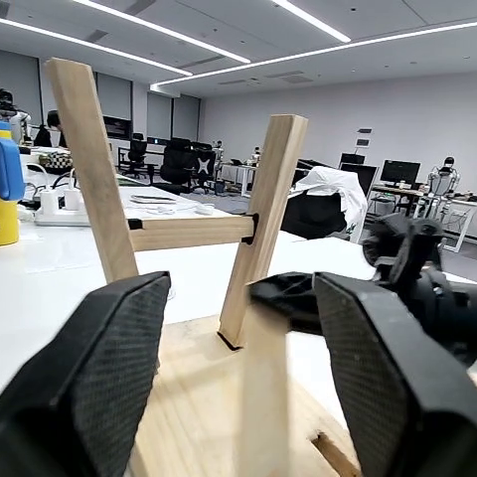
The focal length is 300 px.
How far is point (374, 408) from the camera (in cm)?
6.3
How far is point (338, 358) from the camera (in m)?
0.082
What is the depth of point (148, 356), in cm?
8.2
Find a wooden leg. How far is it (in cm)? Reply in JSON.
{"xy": [287, 129], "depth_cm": 26.3}
